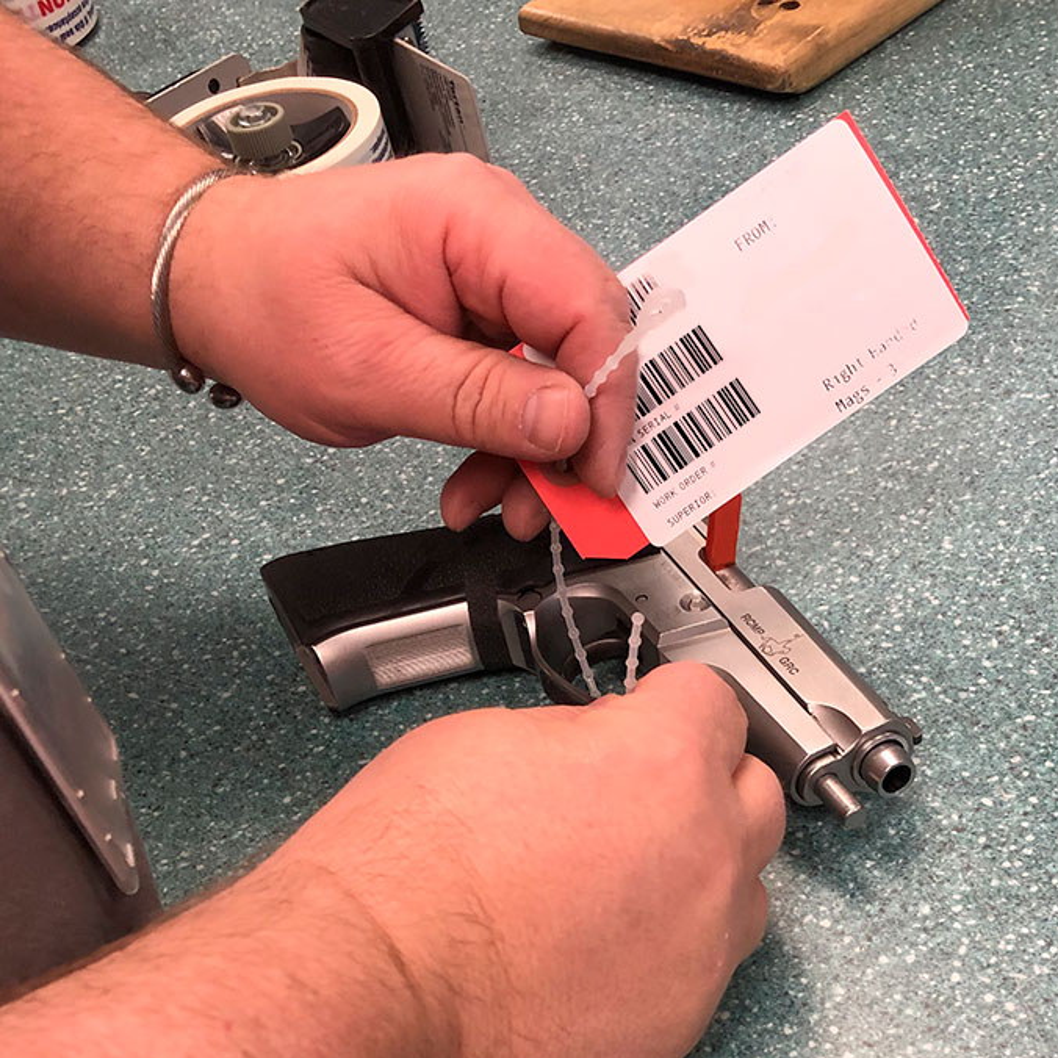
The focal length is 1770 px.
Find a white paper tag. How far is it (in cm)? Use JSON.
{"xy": [767, 334], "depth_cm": 48.1}
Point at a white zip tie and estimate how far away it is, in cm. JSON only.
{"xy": [604, 371], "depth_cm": 48.7}
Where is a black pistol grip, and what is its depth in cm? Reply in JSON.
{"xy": [406, 581], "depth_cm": 56.6}
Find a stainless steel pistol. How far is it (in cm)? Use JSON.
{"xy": [525, 628], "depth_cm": 55.4}
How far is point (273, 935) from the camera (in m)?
0.415
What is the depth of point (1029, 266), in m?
0.675
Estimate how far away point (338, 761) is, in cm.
55.6
